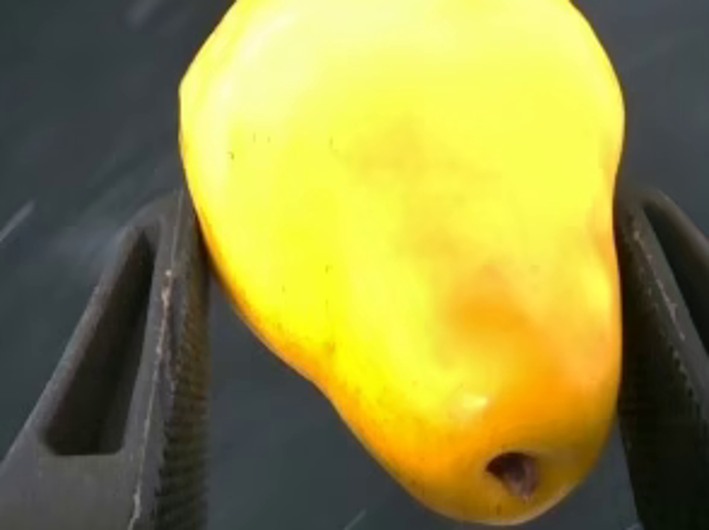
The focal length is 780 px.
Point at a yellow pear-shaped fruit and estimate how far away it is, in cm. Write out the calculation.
Position in the image: (403, 119)
Opposite edges: (202, 226), (612, 230)
Size in the image = sqrt((612 - 202)**2 + (230 - 226)**2) = 410 px
True size ~ 5.0 cm
Distance from the camera = focal length * true size / size in the image = 780 * 5.0 / 410 = 9.5 cm
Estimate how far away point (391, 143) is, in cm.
8.7
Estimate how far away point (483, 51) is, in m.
0.094
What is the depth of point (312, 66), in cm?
9.3
